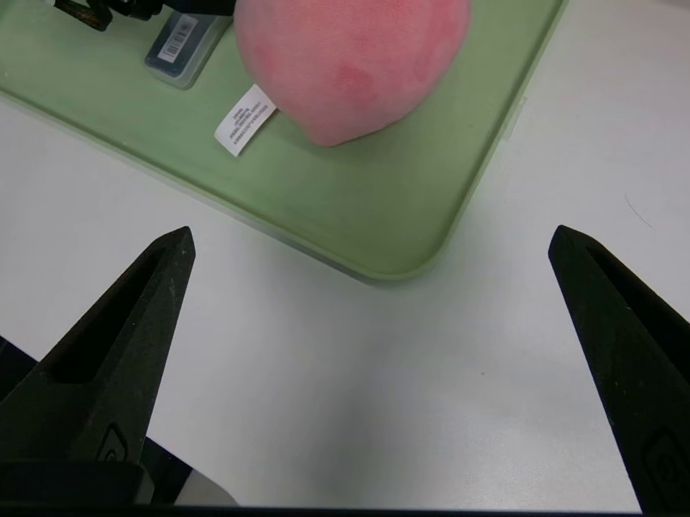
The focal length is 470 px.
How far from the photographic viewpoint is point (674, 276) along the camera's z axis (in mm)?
249

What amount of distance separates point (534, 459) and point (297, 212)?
7.38 inches

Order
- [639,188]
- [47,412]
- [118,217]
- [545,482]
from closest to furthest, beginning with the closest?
1. [47,412]
2. [545,482]
3. [639,188]
4. [118,217]

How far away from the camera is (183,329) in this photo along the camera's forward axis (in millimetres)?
282

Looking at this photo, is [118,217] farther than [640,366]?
Yes

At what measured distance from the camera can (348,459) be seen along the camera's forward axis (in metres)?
0.254

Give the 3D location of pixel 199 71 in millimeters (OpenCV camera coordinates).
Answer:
(-99, -127, 312)

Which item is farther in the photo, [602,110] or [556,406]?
[602,110]

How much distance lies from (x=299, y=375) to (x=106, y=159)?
0.650 feet

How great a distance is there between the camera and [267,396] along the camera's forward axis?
0.876 feet

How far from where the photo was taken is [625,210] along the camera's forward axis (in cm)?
25.9

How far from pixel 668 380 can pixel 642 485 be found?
0.020 m

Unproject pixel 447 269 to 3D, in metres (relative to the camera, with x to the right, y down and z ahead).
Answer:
(0.058, 0.006, 0.267)

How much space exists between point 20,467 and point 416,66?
22.4cm

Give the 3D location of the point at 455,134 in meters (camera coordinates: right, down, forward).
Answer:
(0.065, -0.074, 0.280)

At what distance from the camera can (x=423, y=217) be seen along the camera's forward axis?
273 millimetres

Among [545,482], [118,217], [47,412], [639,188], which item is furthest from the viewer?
[118,217]

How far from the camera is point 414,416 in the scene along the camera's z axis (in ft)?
0.832

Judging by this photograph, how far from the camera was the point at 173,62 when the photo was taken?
0.300 metres

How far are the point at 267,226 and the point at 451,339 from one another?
0.414 ft

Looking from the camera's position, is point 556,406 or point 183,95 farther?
point 183,95

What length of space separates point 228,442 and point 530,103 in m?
0.266

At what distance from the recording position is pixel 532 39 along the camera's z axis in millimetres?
285
